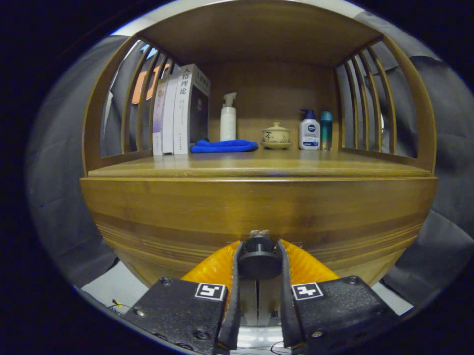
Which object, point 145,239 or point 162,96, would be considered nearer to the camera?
point 145,239

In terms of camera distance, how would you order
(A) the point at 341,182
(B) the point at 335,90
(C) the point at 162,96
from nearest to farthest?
(A) the point at 341,182, (C) the point at 162,96, (B) the point at 335,90

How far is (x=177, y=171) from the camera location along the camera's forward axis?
14.5 cm

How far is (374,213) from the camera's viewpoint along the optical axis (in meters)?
0.116

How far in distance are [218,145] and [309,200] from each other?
0.854 feet

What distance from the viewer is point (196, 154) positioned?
1.034 ft

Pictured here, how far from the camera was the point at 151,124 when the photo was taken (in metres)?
0.334

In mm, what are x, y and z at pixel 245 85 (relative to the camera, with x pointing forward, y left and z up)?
(420, -10, 334)

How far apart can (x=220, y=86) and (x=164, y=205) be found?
1.520 feet

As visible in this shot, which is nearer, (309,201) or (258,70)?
(309,201)

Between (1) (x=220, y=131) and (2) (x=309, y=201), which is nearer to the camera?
(2) (x=309, y=201)

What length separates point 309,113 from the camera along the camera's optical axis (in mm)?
387

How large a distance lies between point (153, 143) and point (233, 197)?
0.323 meters

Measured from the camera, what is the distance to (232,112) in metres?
0.410

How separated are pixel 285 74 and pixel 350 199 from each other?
0.492 metres

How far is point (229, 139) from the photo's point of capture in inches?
16.76

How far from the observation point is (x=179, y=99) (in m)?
0.306

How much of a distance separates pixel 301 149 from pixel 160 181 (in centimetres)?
39.0

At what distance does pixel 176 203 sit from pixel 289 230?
0.109 meters

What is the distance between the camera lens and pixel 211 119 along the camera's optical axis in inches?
18.12

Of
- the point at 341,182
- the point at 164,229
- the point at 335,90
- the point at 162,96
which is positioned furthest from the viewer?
the point at 335,90

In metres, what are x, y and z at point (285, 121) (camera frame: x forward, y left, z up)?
(0.433, -0.138, 0.196)

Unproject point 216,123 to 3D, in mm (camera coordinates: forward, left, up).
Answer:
(461, 68, 189)
